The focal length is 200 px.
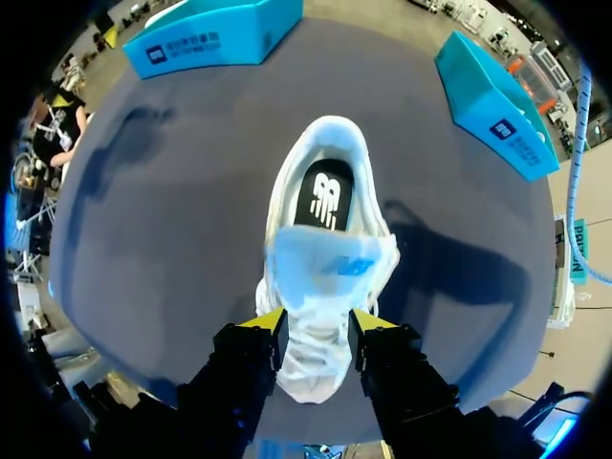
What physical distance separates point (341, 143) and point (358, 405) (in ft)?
1.108

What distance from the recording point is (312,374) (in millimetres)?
149

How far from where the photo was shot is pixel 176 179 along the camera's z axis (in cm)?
22.8

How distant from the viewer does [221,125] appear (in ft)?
0.807

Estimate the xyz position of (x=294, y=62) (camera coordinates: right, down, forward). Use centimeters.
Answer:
(-4.8, -33.1, 27.8)

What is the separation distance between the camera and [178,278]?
0.213 metres

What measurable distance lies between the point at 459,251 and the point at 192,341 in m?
0.416

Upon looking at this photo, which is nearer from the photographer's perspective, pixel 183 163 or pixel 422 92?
pixel 183 163

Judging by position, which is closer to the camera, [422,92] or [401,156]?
[401,156]

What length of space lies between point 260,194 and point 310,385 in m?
0.222

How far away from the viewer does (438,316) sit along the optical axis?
0.248 meters

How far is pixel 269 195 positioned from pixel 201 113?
0.661 ft

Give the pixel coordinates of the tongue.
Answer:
(330, 263)

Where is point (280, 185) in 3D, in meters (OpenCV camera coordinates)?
(-0.032, -0.041, 0.163)

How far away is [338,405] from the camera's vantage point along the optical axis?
213mm

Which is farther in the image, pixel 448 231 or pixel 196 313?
pixel 448 231

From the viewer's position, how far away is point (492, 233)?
283mm

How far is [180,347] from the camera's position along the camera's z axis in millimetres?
198
